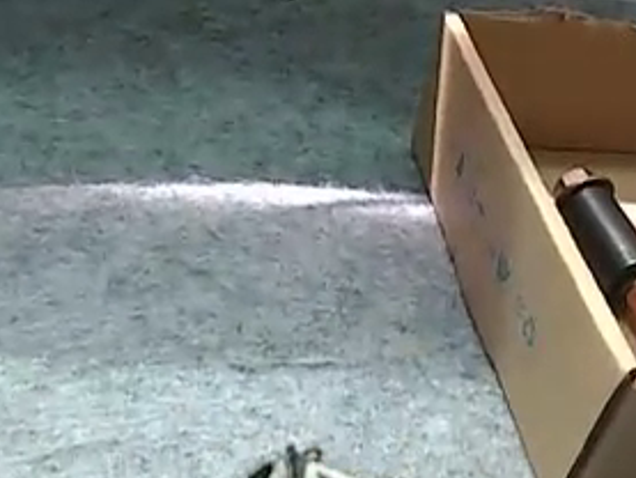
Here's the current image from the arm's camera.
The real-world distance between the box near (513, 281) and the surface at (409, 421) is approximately 4.5 cm.
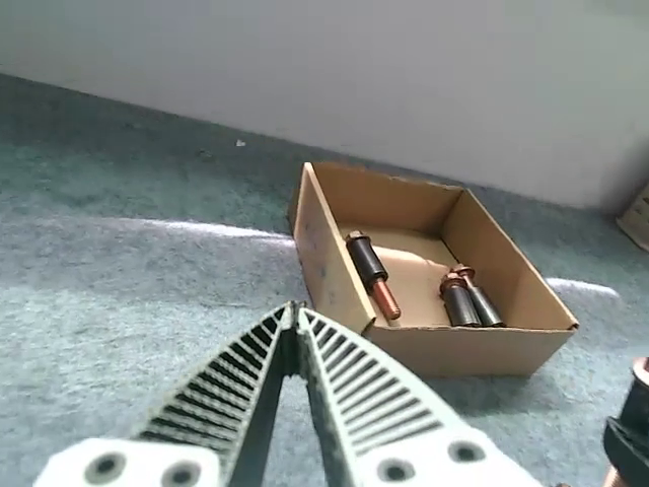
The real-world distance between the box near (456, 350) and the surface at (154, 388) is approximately 16.4 cm.
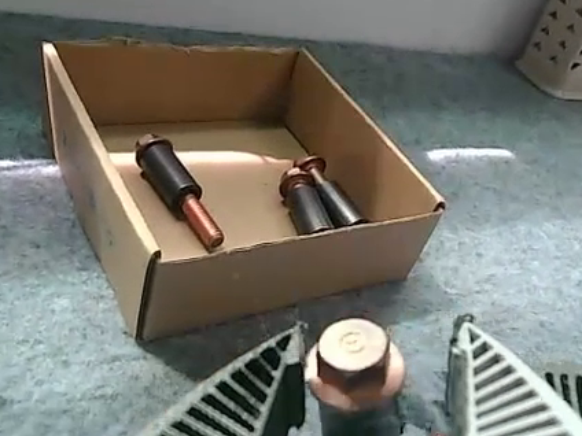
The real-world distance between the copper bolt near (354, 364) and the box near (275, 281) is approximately 15.5 cm.
